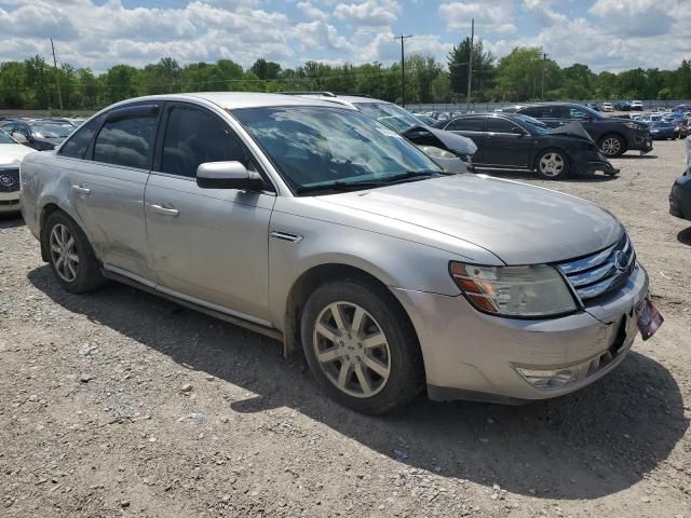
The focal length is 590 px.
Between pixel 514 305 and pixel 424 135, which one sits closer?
pixel 514 305

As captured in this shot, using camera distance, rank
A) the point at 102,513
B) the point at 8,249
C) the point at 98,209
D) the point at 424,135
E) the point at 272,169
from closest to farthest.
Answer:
1. the point at 102,513
2. the point at 272,169
3. the point at 98,209
4. the point at 8,249
5. the point at 424,135

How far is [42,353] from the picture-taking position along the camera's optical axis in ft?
13.4

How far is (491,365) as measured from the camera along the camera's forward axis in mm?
2717

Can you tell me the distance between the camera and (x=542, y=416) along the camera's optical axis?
3.24 meters

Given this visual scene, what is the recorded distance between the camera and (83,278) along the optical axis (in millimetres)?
4996

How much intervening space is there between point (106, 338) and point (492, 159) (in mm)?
11450

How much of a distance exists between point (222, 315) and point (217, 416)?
749 mm

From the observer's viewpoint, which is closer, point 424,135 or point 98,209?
point 98,209

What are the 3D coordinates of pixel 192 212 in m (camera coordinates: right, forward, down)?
(-0.97, 3.77, -0.30)

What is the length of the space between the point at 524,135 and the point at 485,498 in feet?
40.1

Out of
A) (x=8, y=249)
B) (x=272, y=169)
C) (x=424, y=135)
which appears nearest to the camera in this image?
(x=272, y=169)

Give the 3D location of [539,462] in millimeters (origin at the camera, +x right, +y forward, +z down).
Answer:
(928, 2848, 974)

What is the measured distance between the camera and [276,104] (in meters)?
4.11

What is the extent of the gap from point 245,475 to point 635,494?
175cm

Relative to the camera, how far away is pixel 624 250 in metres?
3.28

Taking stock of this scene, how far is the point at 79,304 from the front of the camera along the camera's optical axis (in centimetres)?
500

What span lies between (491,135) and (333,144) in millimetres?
10971

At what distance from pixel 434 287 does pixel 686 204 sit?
5.30m

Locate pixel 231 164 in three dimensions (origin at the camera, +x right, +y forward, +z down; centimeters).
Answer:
(-65, 341, -54)

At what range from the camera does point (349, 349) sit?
3.17 metres

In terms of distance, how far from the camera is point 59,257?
521 cm
